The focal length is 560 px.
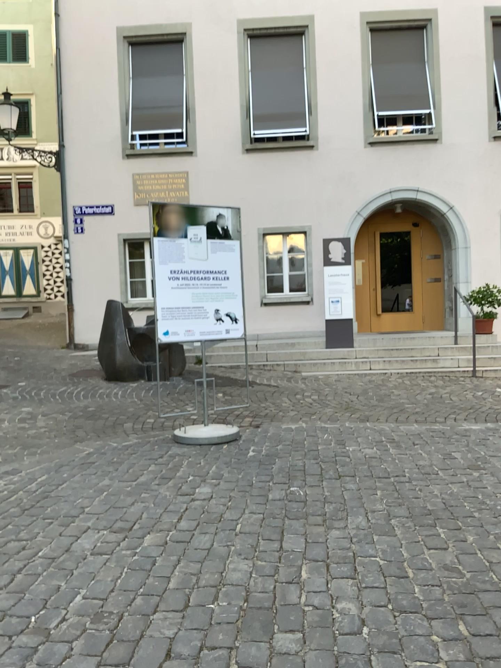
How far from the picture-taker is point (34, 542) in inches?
112

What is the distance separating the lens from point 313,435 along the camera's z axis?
4.87 meters

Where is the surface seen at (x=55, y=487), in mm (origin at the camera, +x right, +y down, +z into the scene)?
(-1264, 1048, 3639)

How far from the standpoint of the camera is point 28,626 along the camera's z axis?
2145 millimetres

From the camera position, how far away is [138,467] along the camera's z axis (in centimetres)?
409

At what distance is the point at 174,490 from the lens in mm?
3580

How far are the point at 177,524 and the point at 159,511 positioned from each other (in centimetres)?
23

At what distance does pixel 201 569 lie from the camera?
255 centimetres

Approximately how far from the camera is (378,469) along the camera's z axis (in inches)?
155

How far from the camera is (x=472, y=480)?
3652 millimetres

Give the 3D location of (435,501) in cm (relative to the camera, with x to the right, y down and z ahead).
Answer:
(110, 103, 332)

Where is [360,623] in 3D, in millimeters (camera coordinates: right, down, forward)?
(417, 1118, 2109)

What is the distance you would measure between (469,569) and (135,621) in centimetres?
147

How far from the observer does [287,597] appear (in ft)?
7.53

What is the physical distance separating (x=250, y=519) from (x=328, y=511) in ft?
1.49
